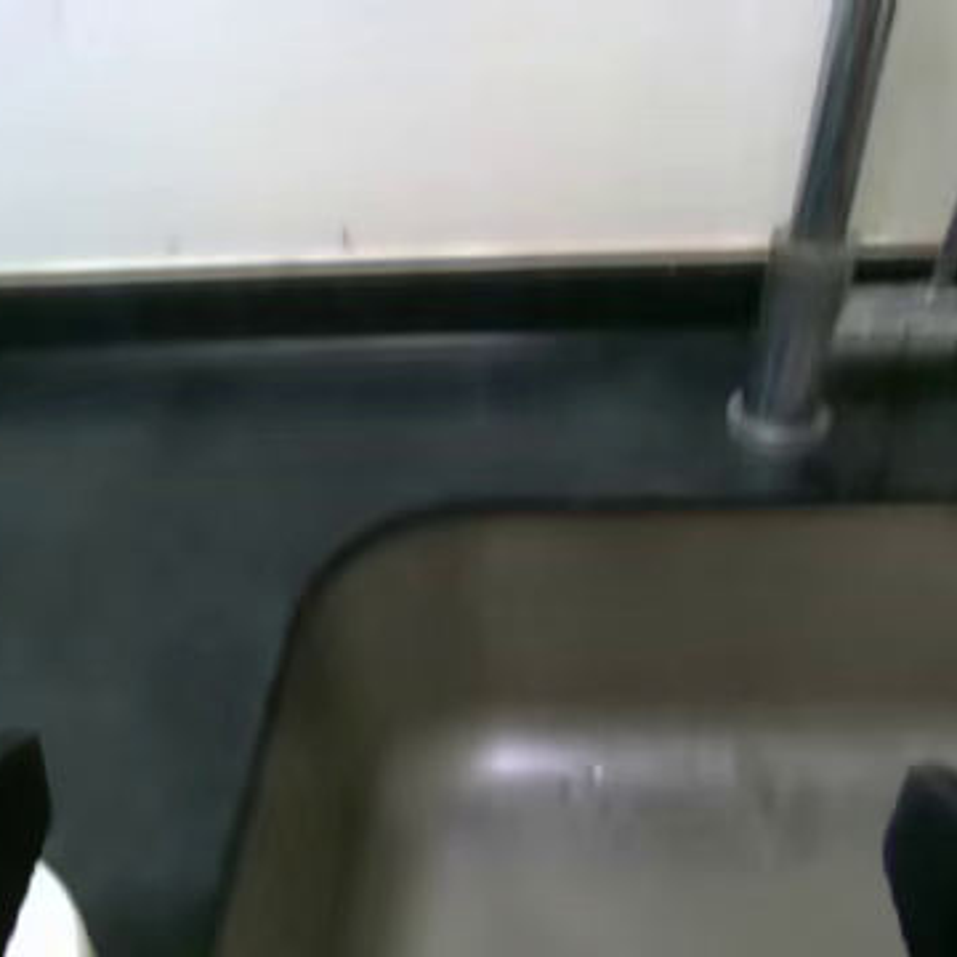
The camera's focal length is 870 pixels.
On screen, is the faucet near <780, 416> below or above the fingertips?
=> above
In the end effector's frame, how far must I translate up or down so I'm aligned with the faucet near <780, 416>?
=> 9.4 cm down
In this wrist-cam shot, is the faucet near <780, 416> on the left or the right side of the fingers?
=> right
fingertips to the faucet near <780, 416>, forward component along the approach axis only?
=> 32.4 cm
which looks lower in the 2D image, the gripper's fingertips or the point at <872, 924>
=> the point at <872, 924>
